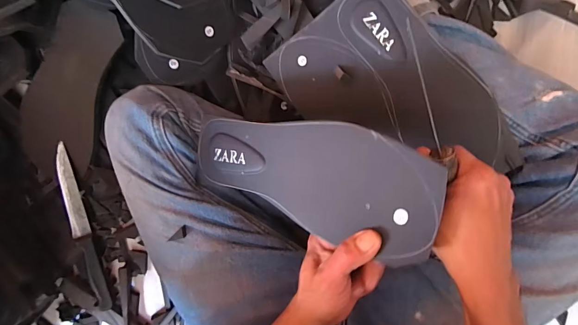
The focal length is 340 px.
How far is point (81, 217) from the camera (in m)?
0.494
